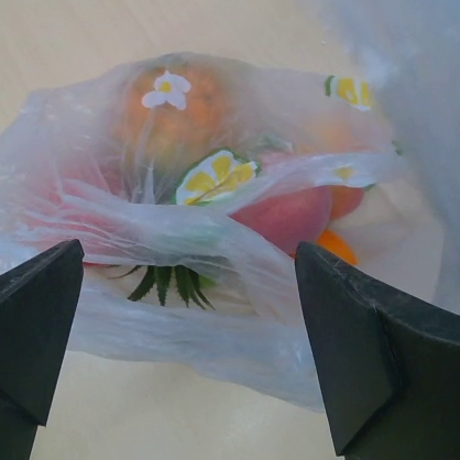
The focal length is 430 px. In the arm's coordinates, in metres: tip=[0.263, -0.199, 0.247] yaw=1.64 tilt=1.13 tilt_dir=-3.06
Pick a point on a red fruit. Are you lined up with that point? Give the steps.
Red fruit: at (292, 218)
Going straight down, the gripper lands at: (206, 283)
Error right in the picture: about 0.065 m
Error up in the picture: about 0.046 m
Picture right, in the arm's axes = (cos(yaw), sin(yaw)) = (cos(1.64), sin(1.64)) = (-0.069, 0.998)
Picture up, in the arm's axes = (-sin(yaw), cos(yaw)) = (-0.998, -0.069)
Move = error right * picture right + error up * picture up = 0.065 * (-0.069, 0.998) + 0.046 * (-0.998, -0.069) = (-0.050, 0.062) m
New position = tip + move = (0.263, -0.199) + (-0.050, 0.062) = (0.213, -0.137) m
Length of the move = sqrt((-0.050)^2 + 0.062^2) = 0.080 m
Lined up (within 0.02 m)? 0.080 >= 0.02, so no
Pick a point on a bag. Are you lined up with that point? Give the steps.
Bag: at (440, 13)
Going straight down, the gripper lands at: (206, 283)
Error right in the picture: about 0.227 m
Error up in the picture: about 0.256 m
Picture right, in the arm's axes = (cos(yaw), sin(yaw)) = (cos(1.64), sin(1.64)) = (-0.069, 0.998)
Picture up, in the arm's axes = (-sin(yaw), cos(yaw)) = (-0.998, -0.069)
Move = error right * picture right + error up * picture up = 0.227 * (-0.069, 0.998) + 0.256 * (-0.998, -0.069) = (-0.271, 0.209) m
New position = tip + move = (0.263, -0.199) + (-0.271, 0.209) = (-0.008, 0.010) m
Length of the move = sqrt((-0.271)^2 + 0.209^2) = 0.342 m
Lined up (within 0.02 m)? 0.342 >= 0.02, so no
